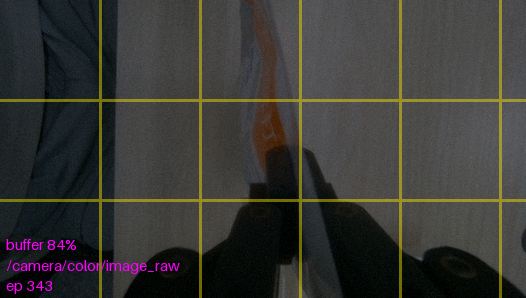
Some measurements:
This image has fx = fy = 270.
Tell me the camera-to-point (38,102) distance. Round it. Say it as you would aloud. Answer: Twenty-nine centimetres
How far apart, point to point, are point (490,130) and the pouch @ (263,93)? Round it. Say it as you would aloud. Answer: Thirty-five centimetres
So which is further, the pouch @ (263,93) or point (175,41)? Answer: Point (175,41)
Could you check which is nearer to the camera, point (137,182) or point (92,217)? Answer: Point (137,182)
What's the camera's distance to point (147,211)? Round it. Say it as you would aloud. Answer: Twenty-nine centimetres
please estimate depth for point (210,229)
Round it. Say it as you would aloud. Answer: Thirty centimetres
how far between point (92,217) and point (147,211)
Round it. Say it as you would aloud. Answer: Eleven centimetres
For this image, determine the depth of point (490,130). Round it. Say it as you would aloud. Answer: Thirty-three centimetres
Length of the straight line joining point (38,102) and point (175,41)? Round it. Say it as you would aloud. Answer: Sixteen centimetres
